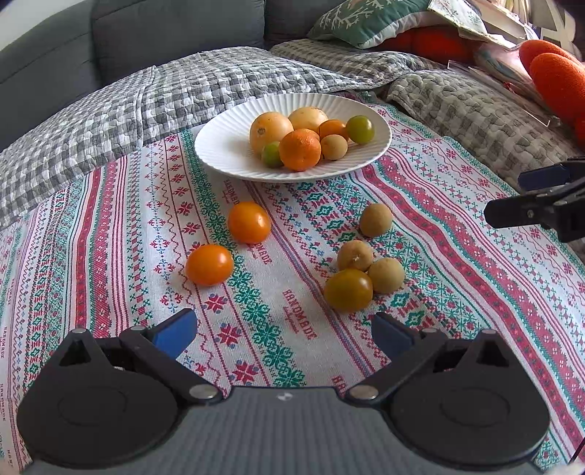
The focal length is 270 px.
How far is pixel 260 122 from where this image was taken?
10.45 inches

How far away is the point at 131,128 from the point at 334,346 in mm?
391

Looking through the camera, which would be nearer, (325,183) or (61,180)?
(325,183)

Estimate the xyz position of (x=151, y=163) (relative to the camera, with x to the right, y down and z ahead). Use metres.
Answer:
(-0.174, -0.114, 0.315)

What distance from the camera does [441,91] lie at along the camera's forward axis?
321 millimetres

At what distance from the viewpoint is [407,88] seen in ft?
1.174

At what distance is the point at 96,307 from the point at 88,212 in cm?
15.6

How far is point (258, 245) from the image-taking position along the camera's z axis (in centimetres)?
22.4

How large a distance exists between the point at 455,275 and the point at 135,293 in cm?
25.5

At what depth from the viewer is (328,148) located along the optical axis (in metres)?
0.246

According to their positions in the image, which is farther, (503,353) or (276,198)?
(276,198)

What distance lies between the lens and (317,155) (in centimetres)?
23.1

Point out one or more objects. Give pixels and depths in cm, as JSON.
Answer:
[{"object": "patterned cloth", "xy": [292, 311], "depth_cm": 17.9}, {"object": "ribbed white plate", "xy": [223, 146], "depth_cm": 28.2}]

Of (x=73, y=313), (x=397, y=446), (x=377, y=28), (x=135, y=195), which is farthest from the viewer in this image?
(x=377, y=28)

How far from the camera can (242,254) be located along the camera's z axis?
8.57 inches

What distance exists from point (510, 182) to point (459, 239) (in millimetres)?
168

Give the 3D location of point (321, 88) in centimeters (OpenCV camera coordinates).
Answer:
(5.8, -25.5, 37.4)

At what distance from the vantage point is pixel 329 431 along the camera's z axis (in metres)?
0.048
